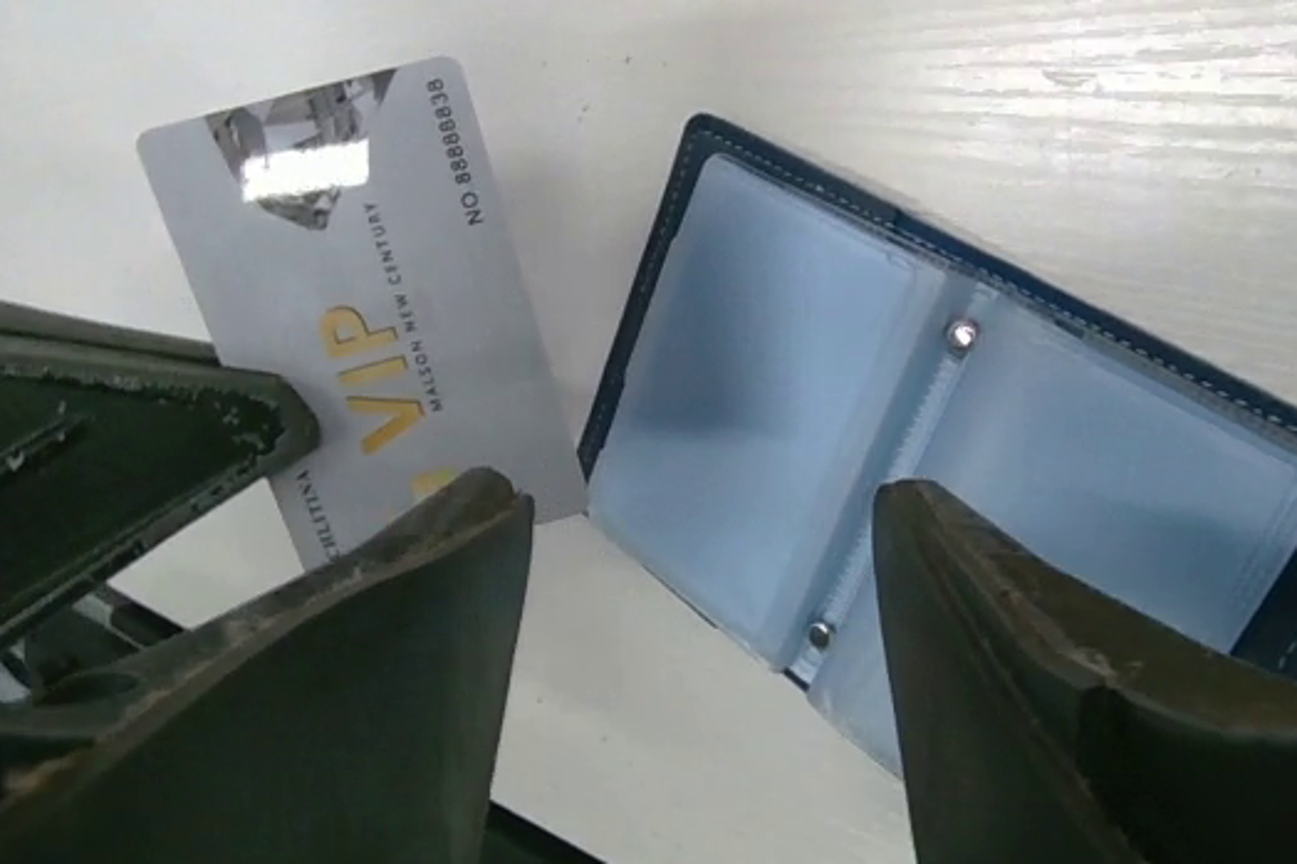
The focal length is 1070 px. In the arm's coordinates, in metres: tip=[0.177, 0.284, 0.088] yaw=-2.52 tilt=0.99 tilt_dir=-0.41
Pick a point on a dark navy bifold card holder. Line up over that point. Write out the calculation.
Dark navy bifold card holder: at (845, 357)
Where the gripper would land: (937, 444)
Offset right in the image ≈ -0.021 m
Offset up in the image ≈ 0.016 m
Image right, in the arm's axes = (cos(yaw), sin(yaw)) = (cos(-2.52), sin(-2.52)) = (-0.813, -0.582)
Image up, in the arm's axes = (-sin(yaw), cos(yaw)) = (0.582, -0.813)
Move = offset right × image right + offset up × image up = -0.021 × (-0.813, -0.582) + 0.016 × (0.582, -0.813) = (0.026, -0.001) m
Target = tip + move = (0.177, 0.284) + (0.026, -0.001) = (0.203, 0.283) m
Distance to move = √(0.026² + (-0.001)²) = 0.026 m
Lined up before moving (within 0.02 m)? 0.026 ≥ 0.02, so no
